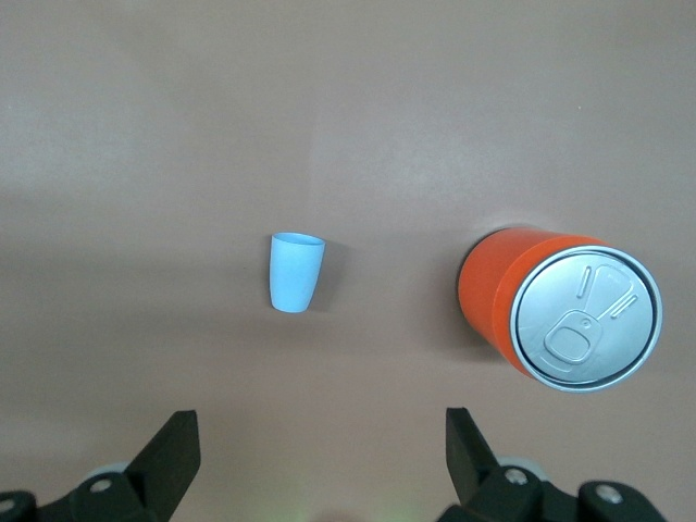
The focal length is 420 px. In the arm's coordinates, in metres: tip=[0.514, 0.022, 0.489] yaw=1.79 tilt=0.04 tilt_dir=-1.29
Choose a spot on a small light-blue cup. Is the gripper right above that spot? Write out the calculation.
Small light-blue cup: at (296, 252)
Where the gripper would land: (352, 263)
Gap right in the image ≈ -0.076 m
Gap up in the image ≈ 0.024 m
Image right, in the arm's axes = (cos(yaw), sin(yaw)) = (cos(1.79), sin(1.79)) = (-0.217, 0.976)
Image up, in the arm's axes = (-sin(yaw), cos(yaw)) = (-0.976, -0.217)
Move = gap right × image right + gap up × image up = -0.076 × (-0.217, 0.976) + 0.024 × (-0.976, -0.217) = (-0.007, -0.079) m
Target = tip + move = (0.514, 0.022) + (-0.007, -0.079) = (0.507, -0.057) m
Length of the move = √((-0.007)² + (-0.079)²) = 0.079 m
Lined up (within 0.02 m)? 0.079 ≥ 0.02, so no
